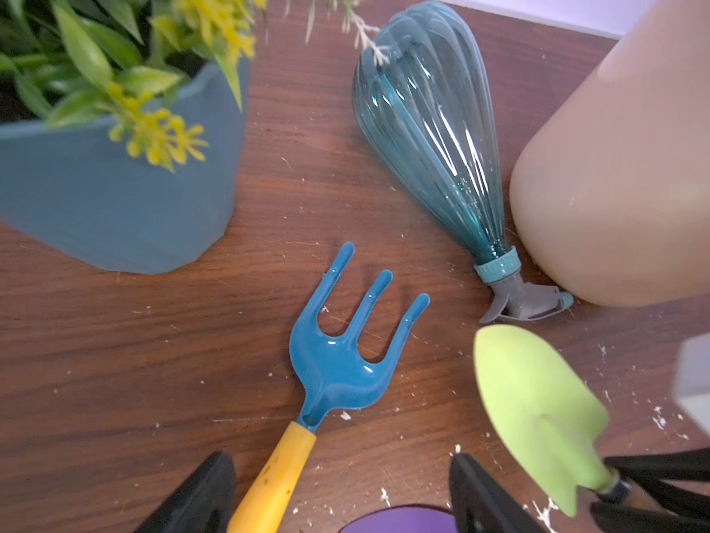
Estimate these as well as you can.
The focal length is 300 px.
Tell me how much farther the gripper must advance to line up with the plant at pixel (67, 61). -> Close to 1.1 in.
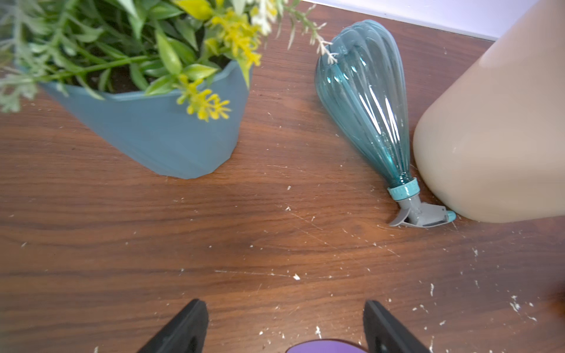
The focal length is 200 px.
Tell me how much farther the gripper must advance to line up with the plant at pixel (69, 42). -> Close to 1.3 in.
